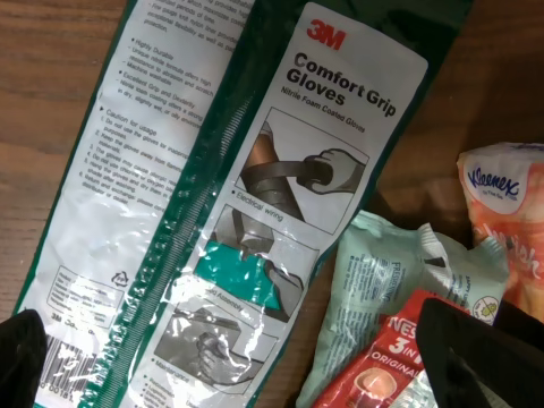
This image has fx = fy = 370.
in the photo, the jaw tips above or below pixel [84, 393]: above
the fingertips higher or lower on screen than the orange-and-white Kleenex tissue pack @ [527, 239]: lower
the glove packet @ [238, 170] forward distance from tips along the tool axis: 8.5 cm
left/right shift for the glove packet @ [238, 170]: 0.6 cm right
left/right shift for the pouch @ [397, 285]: 7.9 cm right
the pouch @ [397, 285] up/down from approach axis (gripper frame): 3.2 cm down
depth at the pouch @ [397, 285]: 16.7 cm
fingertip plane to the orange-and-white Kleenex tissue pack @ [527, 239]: 5.8 cm
